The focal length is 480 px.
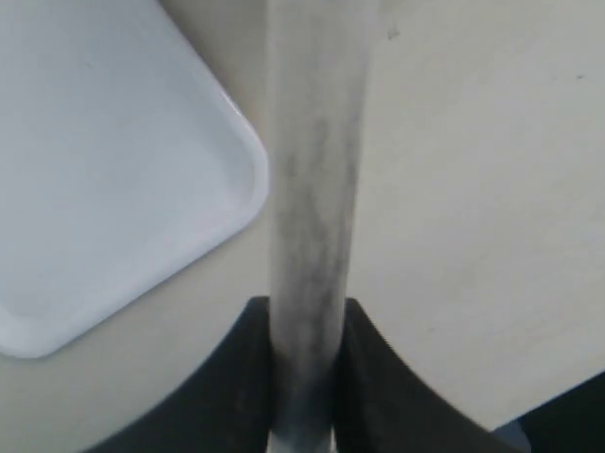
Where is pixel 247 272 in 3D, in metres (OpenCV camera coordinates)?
(-0.027, 0.023, 0.238)

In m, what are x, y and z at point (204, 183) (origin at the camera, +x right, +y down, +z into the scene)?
(-0.045, -0.020, 0.220)

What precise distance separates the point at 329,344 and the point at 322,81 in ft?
0.160

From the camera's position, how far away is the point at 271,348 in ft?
0.314

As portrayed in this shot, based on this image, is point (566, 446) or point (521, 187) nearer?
point (521, 187)

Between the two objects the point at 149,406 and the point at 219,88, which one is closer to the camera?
the point at 219,88

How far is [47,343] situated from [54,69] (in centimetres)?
15.0

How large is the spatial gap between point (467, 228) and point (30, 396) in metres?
0.266

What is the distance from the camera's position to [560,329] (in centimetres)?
22.6

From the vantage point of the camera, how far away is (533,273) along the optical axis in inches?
8.53

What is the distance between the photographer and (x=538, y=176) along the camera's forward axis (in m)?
0.198

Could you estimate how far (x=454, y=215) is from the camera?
8.29 inches

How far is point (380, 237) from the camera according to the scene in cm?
22.0

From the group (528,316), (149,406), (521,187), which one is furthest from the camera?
(149,406)

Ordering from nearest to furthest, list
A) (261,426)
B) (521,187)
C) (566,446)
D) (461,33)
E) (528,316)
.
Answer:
1. (261,426)
2. (461,33)
3. (521,187)
4. (528,316)
5. (566,446)

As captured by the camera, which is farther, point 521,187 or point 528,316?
point 528,316

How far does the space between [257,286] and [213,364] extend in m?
0.154

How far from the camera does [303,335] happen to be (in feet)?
0.297

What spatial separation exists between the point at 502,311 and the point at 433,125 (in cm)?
9.5

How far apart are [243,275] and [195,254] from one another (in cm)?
2.5

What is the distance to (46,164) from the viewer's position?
9.00 inches

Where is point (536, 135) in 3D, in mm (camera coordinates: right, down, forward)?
(93, -36, 192)

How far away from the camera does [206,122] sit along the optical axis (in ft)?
0.680
